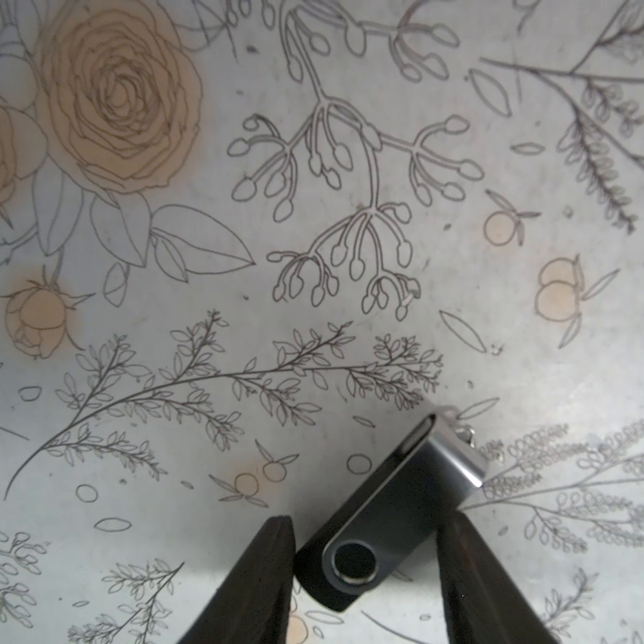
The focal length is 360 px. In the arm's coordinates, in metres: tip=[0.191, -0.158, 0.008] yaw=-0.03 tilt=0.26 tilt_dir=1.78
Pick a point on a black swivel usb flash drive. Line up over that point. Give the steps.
Black swivel usb flash drive: pixel (395, 501)
Spot straight below the gripper: (360, 529)
Error right in the image ≈ 0.009 m
Error up in the image ≈ 0.013 m
Image right, in the arm's axes = (cos(yaw), sin(yaw)) = (cos(-0.03), sin(-0.03)) = (1.000, -0.030)
Image up, in the arm's axes = (-sin(yaw), cos(yaw)) = (0.030, 1.000)
Move = error right * image right + error up * image up = 0.009 * (1.000, -0.030) + 0.013 * (0.030, 1.000) = (0.009, 0.013) m
Goal = tip + move = (0.191, -0.158) + (0.009, 0.013) = (0.200, -0.145) m
Length of the move = sqrt(0.009^2 + 0.013^2) = 0.016 m
Already lined up (within 0.02 m)? 0.016 < 0.02, so yes
